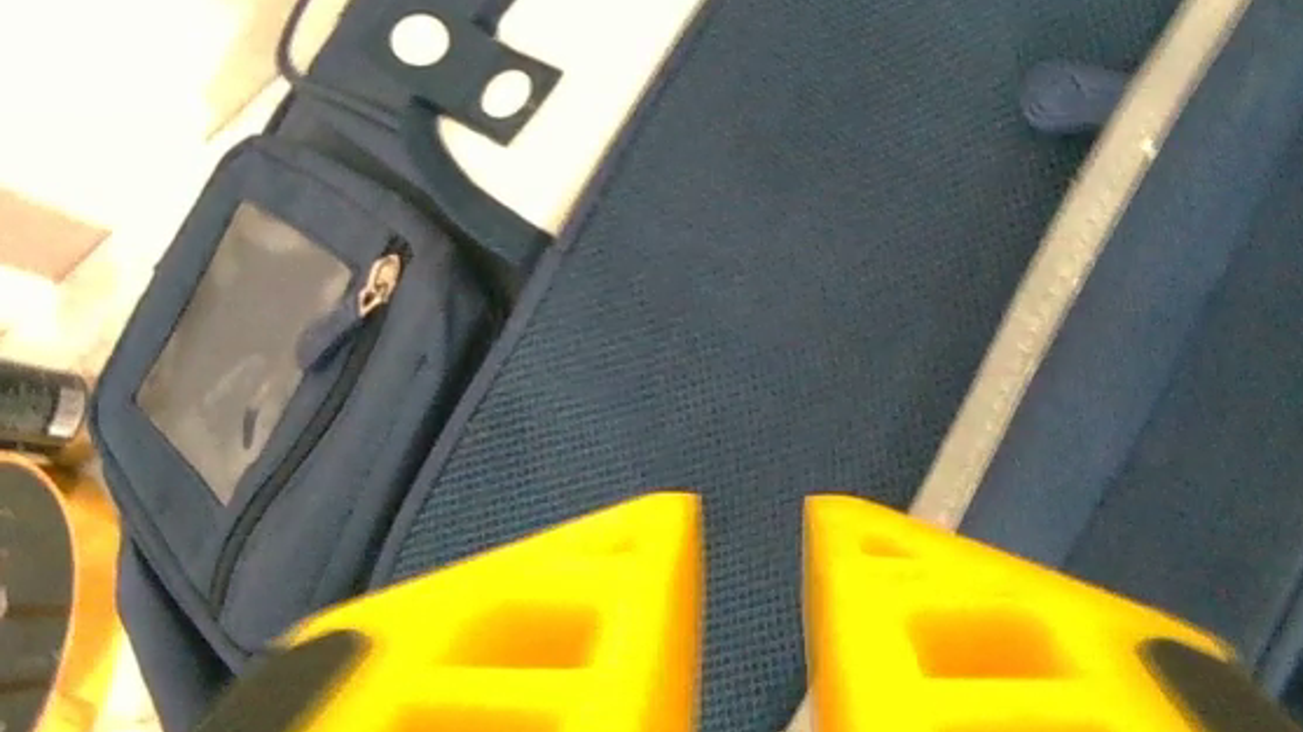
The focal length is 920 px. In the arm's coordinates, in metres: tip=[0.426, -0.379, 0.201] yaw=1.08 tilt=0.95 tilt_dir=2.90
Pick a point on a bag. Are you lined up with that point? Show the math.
Bag: pixel (901, 132)
Spot straight below the gripper: (893, 583)
Error right in the image ≈ 0.007 m
Error up in the image ≈ 0.085 m
Image right, in the arm's axes = (cos(yaw), sin(yaw)) = (cos(1.08), sin(1.08)) = (0.471, 0.882)
Image up, in the arm's axes = (-sin(yaw), cos(yaw)) = (-0.882, 0.471)
Move = error right × image right + error up × image up = 0.007 × (0.471, 0.882) + 0.085 × (-0.882, 0.471) = (-0.072, 0.046) m
New position = tip + move = (0.426, -0.379) + (-0.072, 0.046) = (0.354, -0.333) m
Distance to move = √((-0.072)² + 0.046²) = 0.085 m
Lined up (within 0.02 m)? 0.085 ≥ 0.02, so no
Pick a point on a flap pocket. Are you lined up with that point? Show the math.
Flap pocket: pixel (284, 373)
Spot straight below the gripper: (893, 583)
Error right in the image ≈ -0.182 m
Error up in the image ≈ 0.060 m
Image right, in the arm's axes = (cos(yaw), sin(yaw)) = (cos(1.08), sin(1.08)) = (0.471, 0.882)
Image up, in the arm's axes = (-sin(yaw), cos(yaw)) = (-0.882, 0.471)
Move = error right × image right + error up × image up = -0.182 × (0.471, 0.882) + 0.060 × (-0.882, 0.471) = (-0.139, -0.132) m
New position = tip + move = (0.426, -0.379) + (-0.139, -0.132) = (0.287, -0.511) m
Distance to move = √((-0.139)² + (-0.132)²) = 0.192 m
Lined up (within 0.02 m)? 0.192 ≥ 0.02, so no
